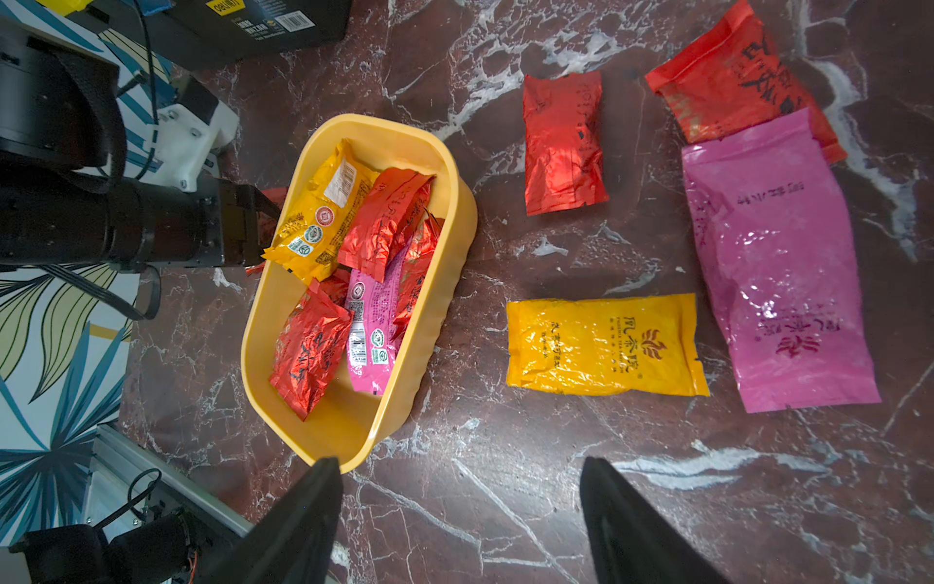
Sideways and up-down adjustment to point the claw at the pink sachet at [779, 262]?
0.157 metres right / 0.026 metres up

The lone red sachet at [564, 145] — left of the gripper or not?
No

Compared with the jaws, is the yellow sachet at [604, 346] on the left or the right?
Right

Can you tell how far the lone red sachet at [564, 145] is from the camera?
0.218 metres

What vertical offset, in the gripper frame, lies between the lone red sachet at [564, 145] and the gripper's approach axis?
0.069 metres up

What is the forward (approach-axis) distance from the jaw tips to the pink sachet at [779, 262]?
0.088 metres

How far off is the yellow sachet at [604, 346] from whoever took this picture?
0.196 metres

